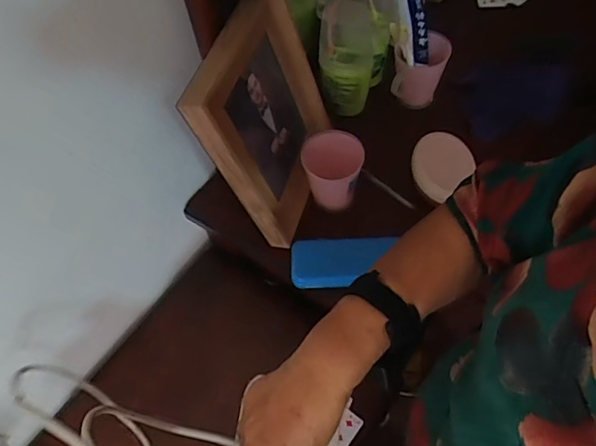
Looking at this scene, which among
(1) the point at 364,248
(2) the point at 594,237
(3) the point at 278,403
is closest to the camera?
(2) the point at 594,237

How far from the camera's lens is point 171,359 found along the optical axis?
952 mm

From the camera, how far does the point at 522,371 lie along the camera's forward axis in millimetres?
311

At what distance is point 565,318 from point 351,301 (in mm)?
179

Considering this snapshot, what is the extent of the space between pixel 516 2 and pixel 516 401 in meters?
0.96

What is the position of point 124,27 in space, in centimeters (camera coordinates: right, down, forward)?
(-23.9, -27.0, 67.8)

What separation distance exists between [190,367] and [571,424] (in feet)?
2.67

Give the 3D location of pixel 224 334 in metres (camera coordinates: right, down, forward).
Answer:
(-0.151, 0.229, 1.005)

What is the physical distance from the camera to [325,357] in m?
0.40

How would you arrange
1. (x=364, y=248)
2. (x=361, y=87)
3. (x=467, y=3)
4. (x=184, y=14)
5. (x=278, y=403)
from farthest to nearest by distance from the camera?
(x=467, y=3), (x=361, y=87), (x=364, y=248), (x=184, y=14), (x=278, y=403)

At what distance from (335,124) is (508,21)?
0.45 m

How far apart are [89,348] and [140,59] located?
44.2cm

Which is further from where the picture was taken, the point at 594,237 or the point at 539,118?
the point at 539,118

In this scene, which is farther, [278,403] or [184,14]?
[184,14]

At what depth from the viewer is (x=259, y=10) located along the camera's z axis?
0.67 meters

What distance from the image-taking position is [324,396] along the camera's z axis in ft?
1.29

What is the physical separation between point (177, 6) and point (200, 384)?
27.60 inches

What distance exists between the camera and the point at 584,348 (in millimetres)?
269

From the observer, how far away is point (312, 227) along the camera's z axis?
85.2cm

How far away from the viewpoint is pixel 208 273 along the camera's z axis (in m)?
0.95

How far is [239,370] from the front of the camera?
3.350ft

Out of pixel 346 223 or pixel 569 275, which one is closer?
pixel 569 275

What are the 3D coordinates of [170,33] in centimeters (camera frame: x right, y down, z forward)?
(-17.4, -25.9, 67.0)
